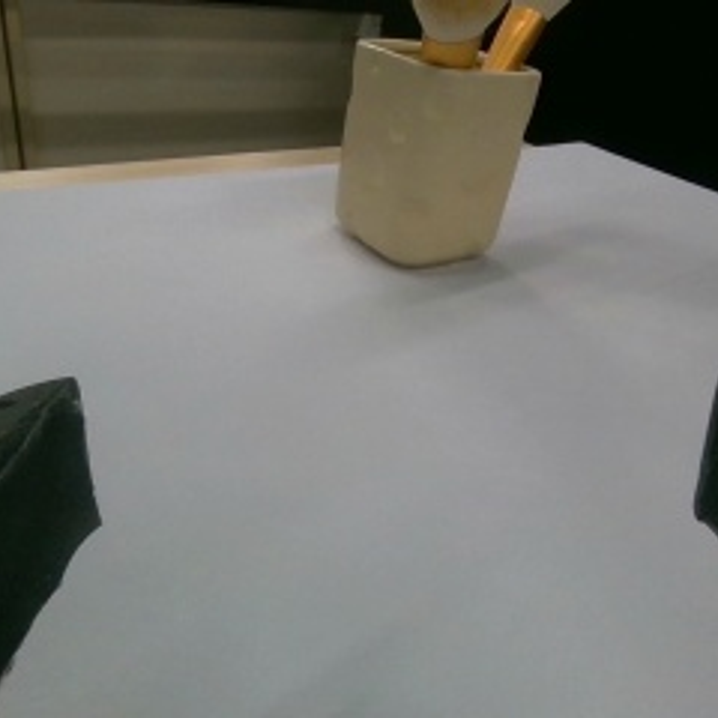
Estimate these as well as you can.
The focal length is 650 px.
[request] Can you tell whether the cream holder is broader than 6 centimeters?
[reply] Yep.
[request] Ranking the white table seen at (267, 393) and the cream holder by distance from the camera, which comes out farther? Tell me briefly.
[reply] The cream holder is further away.
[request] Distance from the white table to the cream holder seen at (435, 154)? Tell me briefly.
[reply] Roughly 15.9 centimeters.
